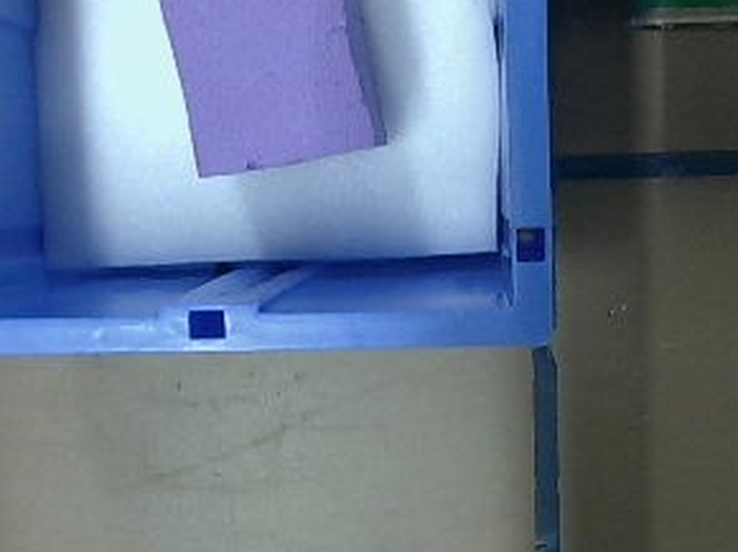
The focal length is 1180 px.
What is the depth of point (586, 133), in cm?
46.7
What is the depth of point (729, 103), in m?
0.463
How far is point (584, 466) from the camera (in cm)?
48.6
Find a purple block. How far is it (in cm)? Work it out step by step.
Position in the image: (273, 62)
Opposite edges: (185, 85), (364, 49)
Size in the image = √((364 − 185)² + (85 − 49)²) = 183 px
Physical size ≈ 5.9 cm
Distance from the camera = focal length × physical size ÷ size in the image = 1180 × 5.9 ÷ 183 = 38.0 cm
